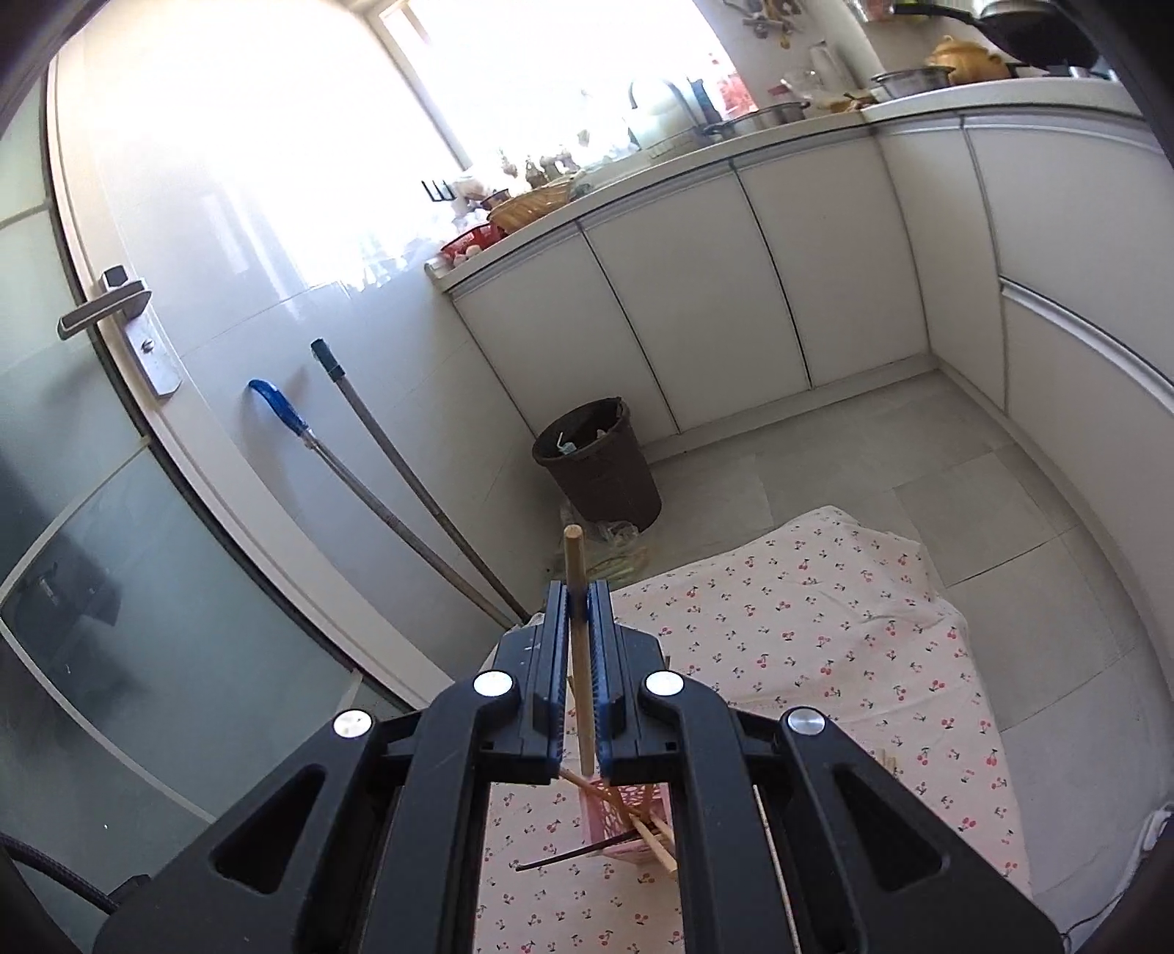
**Question:** To pick up the dark bin, how wide is it across?
a) 0.894 meters b) 0.557 meters c) 0.347 meters d) 0.216 meters
**Answer:** d) 0.216 meters

**Question:** Okay, the dark bin versus the cherry-print cloth: which one's closer to the camera?
a) the cherry-print cloth b) the dark bin
**Answer:** a) the cherry-print cloth

